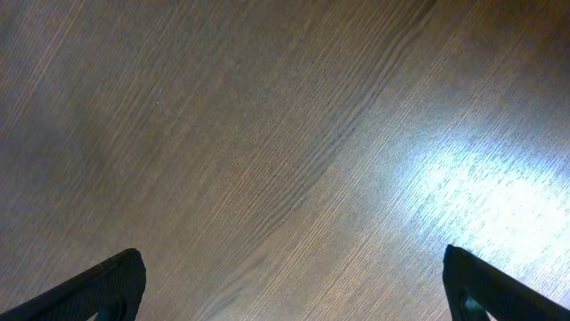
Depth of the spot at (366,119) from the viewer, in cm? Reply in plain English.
Seen from the camera, the spot at (366,119) lies at a depth of 28.2 centimeters.
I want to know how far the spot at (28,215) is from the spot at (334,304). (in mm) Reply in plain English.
The spot at (28,215) and the spot at (334,304) are 323 millimeters apart.
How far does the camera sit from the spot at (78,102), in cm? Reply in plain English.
The spot at (78,102) appears at a camera distance of 27.6 centimeters.
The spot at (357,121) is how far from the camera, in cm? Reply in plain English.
Along the camera's viewing axis, the spot at (357,121) is 28.2 centimeters out.
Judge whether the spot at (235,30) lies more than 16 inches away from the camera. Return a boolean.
false
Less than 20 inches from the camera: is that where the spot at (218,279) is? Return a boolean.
true
